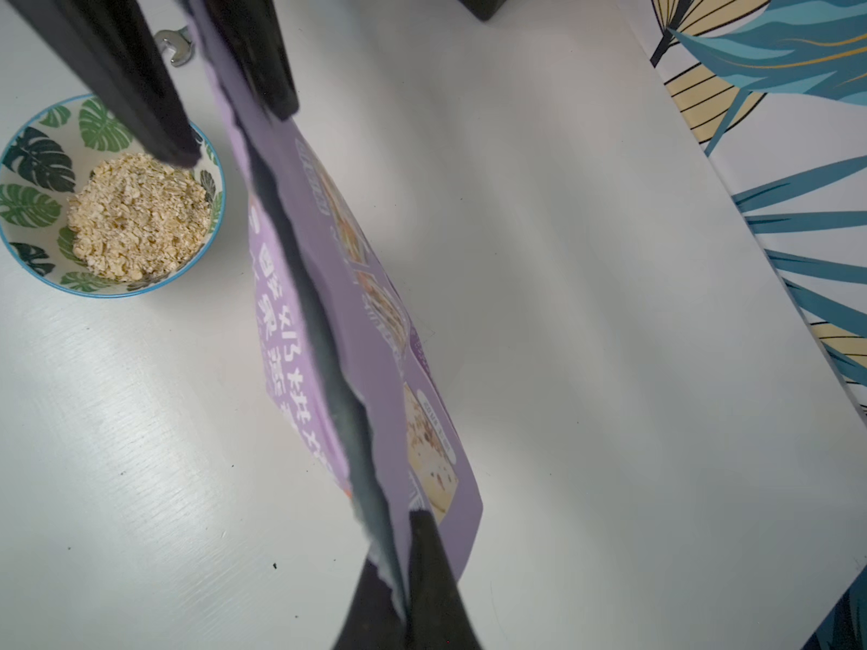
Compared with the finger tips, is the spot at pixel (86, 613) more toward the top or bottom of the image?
bottom
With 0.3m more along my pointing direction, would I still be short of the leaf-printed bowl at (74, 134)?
no
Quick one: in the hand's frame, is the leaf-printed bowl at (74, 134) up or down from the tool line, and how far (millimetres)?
83 up
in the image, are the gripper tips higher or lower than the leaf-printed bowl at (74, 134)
lower
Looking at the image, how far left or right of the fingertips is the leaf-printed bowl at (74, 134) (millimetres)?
210 to the left
